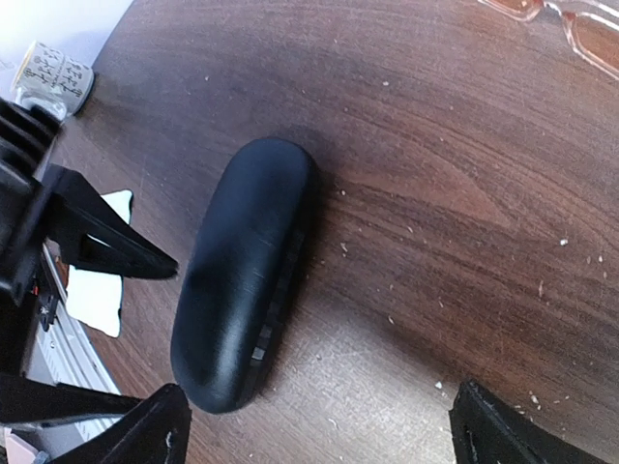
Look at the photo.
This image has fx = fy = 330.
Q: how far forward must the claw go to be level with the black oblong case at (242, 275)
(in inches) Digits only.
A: 2.8
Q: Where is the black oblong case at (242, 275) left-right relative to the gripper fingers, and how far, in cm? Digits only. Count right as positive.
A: -3.7
